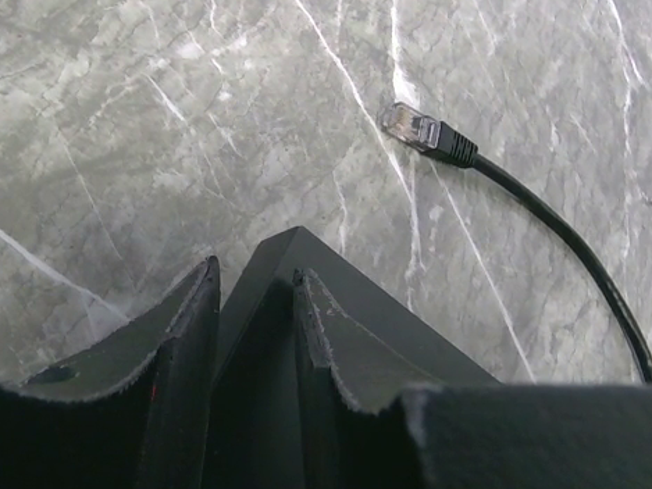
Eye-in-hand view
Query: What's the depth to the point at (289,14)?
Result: Maybe 21 cm.
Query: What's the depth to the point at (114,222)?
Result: Maybe 15 cm.
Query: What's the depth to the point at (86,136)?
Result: Maybe 15 cm.
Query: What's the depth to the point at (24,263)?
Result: Maybe 14 cm.
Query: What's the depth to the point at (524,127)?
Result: Maybe 28 cm.
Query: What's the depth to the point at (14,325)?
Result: Maybe 13 cm.
